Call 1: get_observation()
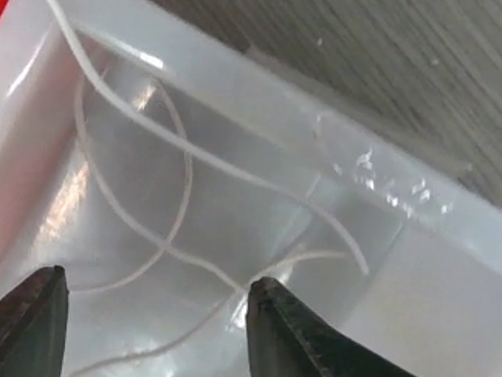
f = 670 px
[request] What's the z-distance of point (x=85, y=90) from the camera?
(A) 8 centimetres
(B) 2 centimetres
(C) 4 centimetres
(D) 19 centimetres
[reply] D
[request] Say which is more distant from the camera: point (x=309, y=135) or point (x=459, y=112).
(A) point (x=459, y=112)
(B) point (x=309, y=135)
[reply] A
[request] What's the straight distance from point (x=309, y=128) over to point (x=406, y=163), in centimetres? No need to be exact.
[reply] 2 centimetres
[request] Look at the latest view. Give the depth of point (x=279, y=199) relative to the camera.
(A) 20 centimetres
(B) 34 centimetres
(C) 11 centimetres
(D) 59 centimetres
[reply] A
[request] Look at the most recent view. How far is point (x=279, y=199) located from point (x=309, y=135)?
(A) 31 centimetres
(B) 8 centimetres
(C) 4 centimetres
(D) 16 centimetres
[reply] B
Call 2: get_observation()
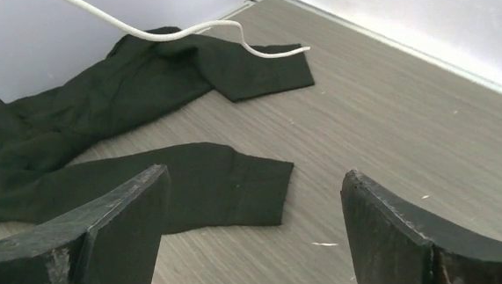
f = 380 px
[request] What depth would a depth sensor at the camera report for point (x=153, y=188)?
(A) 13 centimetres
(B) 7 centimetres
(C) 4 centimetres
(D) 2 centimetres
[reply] A
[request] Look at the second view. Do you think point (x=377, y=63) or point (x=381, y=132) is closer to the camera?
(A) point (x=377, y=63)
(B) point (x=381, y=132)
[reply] B
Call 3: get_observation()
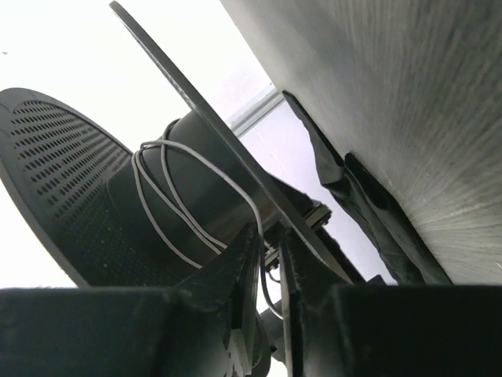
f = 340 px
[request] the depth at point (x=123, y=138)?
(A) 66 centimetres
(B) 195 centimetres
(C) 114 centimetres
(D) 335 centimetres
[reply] A
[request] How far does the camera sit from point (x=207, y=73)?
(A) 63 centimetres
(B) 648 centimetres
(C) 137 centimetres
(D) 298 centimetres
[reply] A
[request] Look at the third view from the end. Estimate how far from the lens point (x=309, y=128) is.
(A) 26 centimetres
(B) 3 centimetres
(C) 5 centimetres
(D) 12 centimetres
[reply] D
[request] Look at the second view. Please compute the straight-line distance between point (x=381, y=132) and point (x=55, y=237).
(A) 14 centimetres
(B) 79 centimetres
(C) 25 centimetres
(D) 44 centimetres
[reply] D
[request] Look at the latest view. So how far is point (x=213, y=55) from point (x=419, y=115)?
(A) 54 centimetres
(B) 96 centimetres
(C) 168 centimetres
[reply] A
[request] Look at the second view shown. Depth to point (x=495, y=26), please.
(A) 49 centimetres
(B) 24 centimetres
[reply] A
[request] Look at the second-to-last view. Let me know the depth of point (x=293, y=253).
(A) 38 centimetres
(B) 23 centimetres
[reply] A
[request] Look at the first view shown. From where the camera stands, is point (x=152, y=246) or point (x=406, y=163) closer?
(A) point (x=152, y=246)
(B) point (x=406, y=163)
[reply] B
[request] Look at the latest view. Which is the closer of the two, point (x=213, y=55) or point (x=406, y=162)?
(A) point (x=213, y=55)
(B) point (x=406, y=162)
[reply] B
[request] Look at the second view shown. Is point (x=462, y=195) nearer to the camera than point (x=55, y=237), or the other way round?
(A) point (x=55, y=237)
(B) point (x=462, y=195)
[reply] A
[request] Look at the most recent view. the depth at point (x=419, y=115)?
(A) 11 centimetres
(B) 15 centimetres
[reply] A
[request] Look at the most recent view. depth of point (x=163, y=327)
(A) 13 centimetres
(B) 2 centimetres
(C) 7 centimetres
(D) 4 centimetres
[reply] D
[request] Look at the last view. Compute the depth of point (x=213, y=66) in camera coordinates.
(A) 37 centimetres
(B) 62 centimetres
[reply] B
